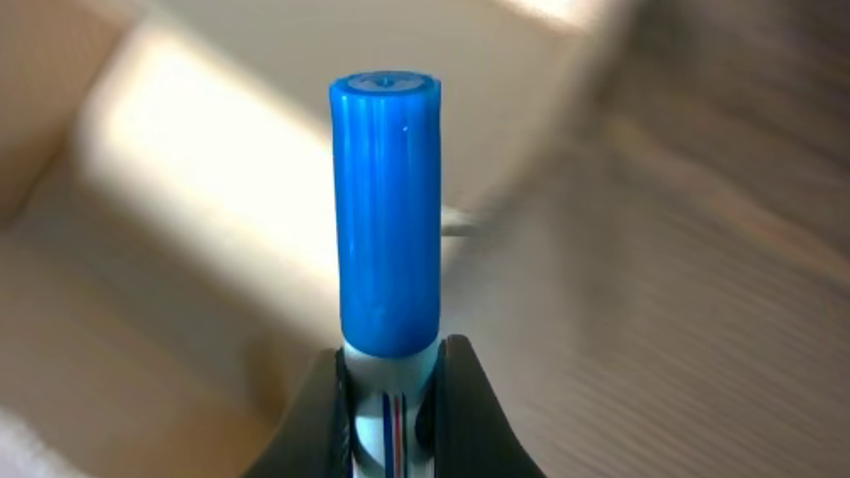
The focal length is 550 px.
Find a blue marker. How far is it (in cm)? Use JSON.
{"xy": [384, 102], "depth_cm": 6.9}
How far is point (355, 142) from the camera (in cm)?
7.1
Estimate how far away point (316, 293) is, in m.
0.264
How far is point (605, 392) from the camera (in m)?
0.246
